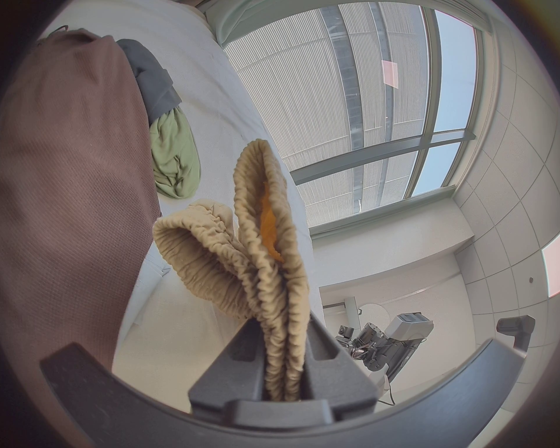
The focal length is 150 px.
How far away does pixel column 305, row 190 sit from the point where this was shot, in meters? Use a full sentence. Relative to the camera, pixel column 305, row 190 sits at a depth of 1.724 m.
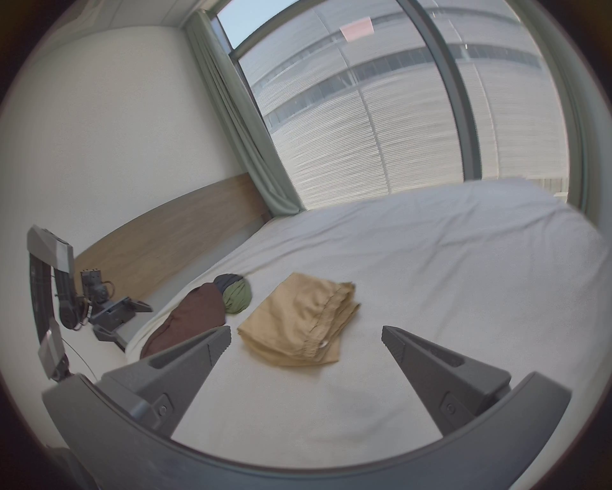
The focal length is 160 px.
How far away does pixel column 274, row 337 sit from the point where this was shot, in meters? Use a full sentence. Relative to the camera, pixel column 274, row 337 sits at a depth of 0.311 m.
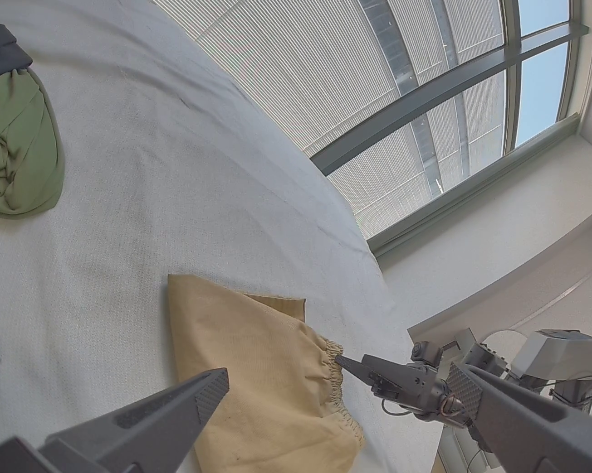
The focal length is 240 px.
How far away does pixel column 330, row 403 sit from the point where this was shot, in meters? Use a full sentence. Relative to the camera, pixel column 330, row 403 sits at a depth of 0.260 m.
